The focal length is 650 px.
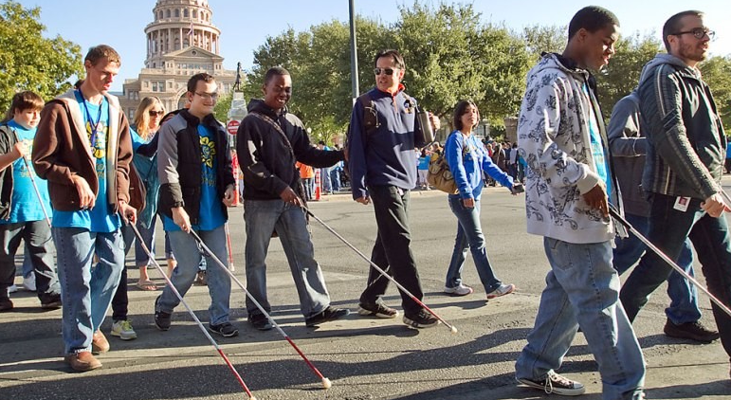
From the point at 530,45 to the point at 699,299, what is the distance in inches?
1562

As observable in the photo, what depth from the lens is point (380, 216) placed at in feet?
16.3

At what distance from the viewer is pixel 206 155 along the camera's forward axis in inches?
200

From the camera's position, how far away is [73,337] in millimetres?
4091

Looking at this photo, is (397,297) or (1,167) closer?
(1,167)

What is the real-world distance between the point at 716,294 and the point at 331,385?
221 cm

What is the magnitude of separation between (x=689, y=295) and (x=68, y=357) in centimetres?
414

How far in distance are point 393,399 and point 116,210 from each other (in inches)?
87.6

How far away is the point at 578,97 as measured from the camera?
10.3ft

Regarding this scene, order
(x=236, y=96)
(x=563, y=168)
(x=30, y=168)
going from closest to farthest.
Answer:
(x=563, y=168) → (x=30, y=168) → (x=236, y=96)

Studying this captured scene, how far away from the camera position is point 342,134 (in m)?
50.4

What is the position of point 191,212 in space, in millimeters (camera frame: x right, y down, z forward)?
(-1359, 99, 5003)

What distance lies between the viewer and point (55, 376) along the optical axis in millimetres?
3982

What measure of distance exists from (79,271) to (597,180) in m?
3.12

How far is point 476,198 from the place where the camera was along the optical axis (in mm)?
6004

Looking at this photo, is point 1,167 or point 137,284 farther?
point 137,284

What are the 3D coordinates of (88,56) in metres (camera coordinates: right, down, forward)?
(-1.81, -0.94, 4.16)

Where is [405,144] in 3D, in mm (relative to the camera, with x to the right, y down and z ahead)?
(308, -433, 5060)

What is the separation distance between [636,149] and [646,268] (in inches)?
40.8

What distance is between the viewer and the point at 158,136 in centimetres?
499

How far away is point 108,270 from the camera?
171 inches

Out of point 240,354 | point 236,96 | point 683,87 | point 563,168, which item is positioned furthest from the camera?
point 236,96

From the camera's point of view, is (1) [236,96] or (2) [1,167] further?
(1) [236,96]
